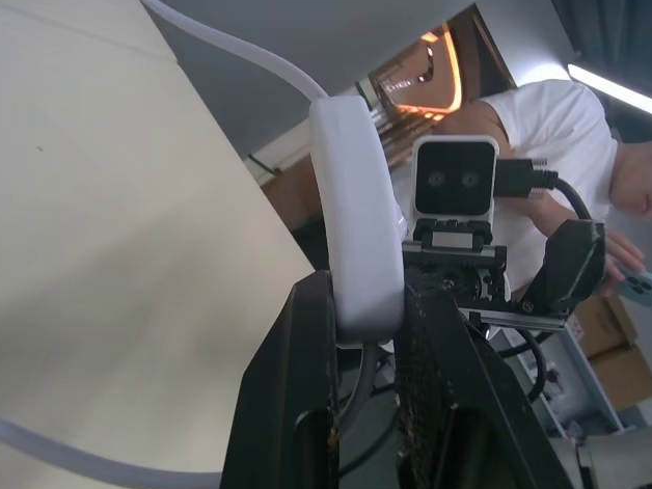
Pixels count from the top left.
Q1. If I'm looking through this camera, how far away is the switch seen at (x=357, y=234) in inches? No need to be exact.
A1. 3 inches

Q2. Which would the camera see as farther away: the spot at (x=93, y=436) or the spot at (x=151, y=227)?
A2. the spot at (x=151, y=227)

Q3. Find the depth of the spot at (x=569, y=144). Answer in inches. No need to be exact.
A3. 35 inches

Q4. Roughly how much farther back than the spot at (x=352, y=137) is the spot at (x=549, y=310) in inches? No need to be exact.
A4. 4 inches

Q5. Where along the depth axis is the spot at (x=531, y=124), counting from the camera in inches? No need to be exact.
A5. 35 inches

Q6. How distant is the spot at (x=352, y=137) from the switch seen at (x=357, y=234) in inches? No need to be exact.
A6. 1 inch

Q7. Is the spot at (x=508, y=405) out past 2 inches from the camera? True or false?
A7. true

